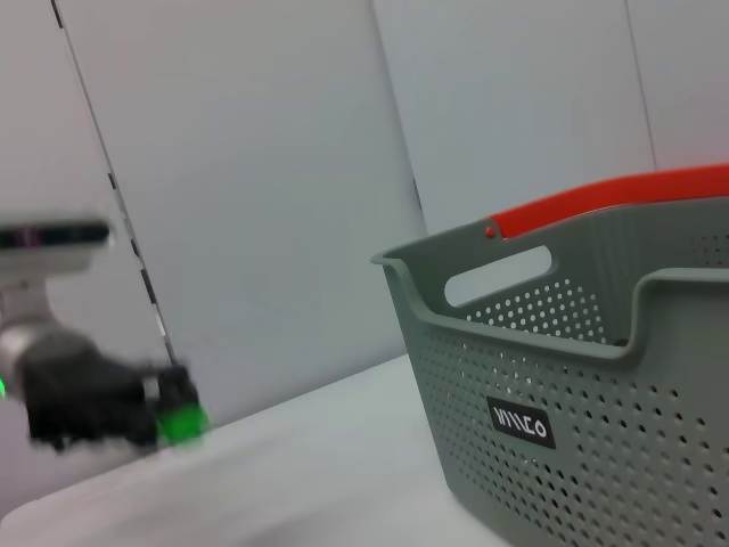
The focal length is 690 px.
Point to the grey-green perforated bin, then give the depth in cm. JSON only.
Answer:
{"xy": [570, 388], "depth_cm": 33.7}

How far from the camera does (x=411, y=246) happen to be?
543 mm

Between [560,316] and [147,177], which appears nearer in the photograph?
[560,316]

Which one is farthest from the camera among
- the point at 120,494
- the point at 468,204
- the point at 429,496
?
the point at 468,204

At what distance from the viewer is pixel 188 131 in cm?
84.1

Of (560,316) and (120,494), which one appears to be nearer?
(560,316)

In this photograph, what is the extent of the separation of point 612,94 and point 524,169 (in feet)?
0.462

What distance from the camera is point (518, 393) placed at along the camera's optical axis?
1.257 ft

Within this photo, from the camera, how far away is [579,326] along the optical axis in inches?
23.93

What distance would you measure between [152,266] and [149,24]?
0.284 m

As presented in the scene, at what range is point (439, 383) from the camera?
478mm

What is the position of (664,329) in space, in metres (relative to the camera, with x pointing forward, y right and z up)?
(0.275, 0.116, -0.021)

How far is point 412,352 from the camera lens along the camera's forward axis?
1.665 ft

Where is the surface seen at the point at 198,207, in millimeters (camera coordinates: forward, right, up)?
(852, -213, 84)

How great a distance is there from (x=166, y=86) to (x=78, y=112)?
10.5 cm

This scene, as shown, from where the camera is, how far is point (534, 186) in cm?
77.2

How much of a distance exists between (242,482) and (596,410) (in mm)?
445

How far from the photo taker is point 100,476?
806 mm
